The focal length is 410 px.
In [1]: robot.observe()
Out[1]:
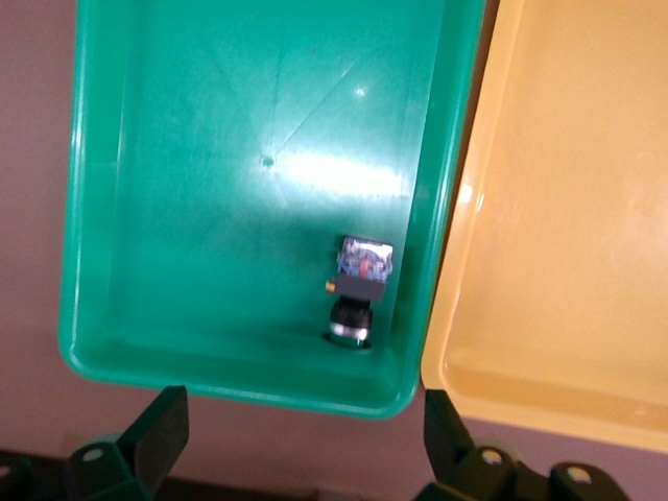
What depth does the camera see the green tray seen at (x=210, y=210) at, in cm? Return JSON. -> {"estimate_cm": 28.9}
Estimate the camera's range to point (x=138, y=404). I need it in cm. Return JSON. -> {"estimate_cm": 30.9}
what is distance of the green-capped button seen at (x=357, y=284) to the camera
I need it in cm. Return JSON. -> {"estimate_cm": 26.7}
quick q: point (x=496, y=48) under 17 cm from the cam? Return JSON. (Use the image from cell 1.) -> {"estimate": false}
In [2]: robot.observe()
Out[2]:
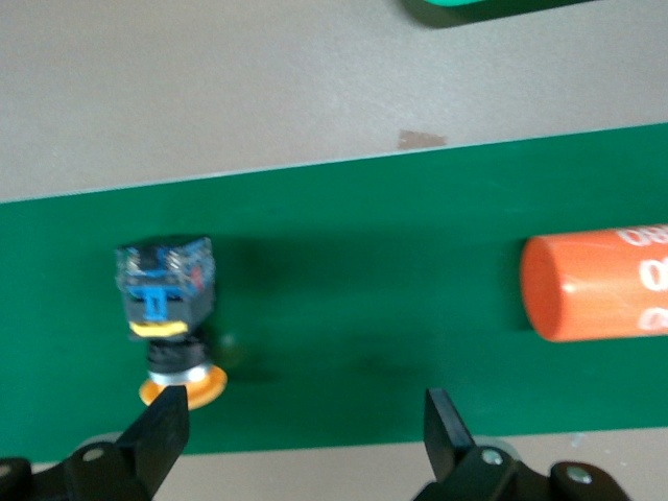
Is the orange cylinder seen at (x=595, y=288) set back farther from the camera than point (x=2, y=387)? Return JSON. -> {"estimate": false}
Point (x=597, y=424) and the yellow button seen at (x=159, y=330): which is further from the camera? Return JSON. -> {"estimate": "point (x=597, y=424)"}
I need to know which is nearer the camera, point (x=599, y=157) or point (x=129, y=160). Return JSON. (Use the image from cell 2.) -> {"estimate": "point (x=599, y=157)"}
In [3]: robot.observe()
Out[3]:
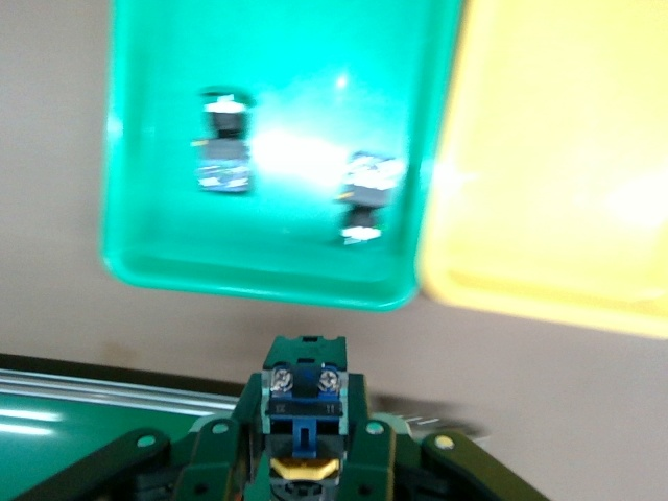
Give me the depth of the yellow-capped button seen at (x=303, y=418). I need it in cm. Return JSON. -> {"estimate_cm": 12.8}
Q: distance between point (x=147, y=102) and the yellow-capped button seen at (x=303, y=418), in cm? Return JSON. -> {"estimate_cm": 29.2}
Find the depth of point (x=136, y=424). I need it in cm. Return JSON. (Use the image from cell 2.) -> {"estimate_cm": 12.1}
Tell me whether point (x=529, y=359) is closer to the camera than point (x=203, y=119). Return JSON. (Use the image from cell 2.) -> {"estimate": true}
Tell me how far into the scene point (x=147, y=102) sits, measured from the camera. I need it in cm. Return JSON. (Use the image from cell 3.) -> {"estimate_cm": 31.9}
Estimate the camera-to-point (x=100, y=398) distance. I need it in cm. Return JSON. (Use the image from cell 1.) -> {"estimate_cm": 30.9}
